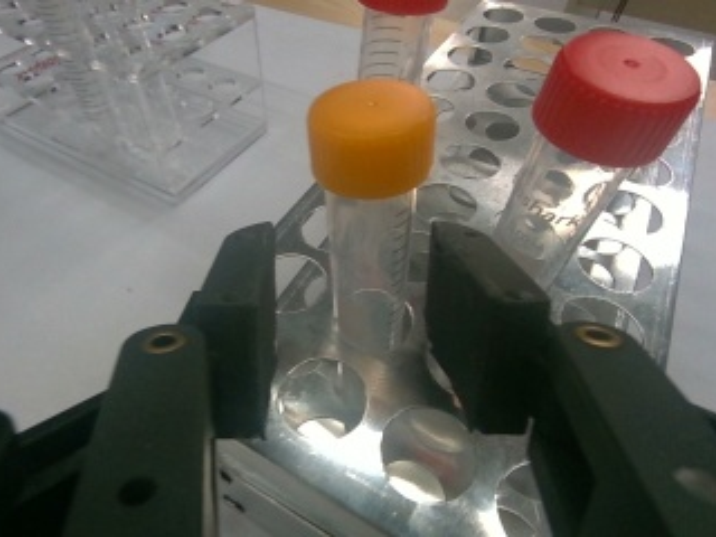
width (the red cap seen at (618, 95)) = 20 millimeters.
the red cap seen at (618, 95) depth = 68 millimeters.
depth reading for the orange-capped tube seen at (372, 117) = 64 millimeters.
spatial distance the red cap seen at (618, 95) to the orange-capped tube seen at (372, 117) = 36 millimeters.
